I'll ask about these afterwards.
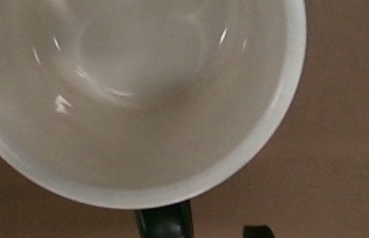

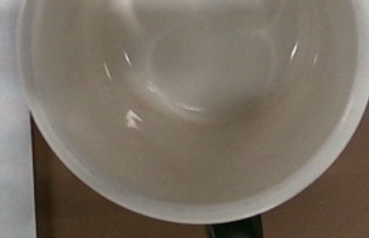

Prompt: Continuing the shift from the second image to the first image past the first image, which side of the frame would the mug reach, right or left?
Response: left

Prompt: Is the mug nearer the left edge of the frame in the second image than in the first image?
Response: no

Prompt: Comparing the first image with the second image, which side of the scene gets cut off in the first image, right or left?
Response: left

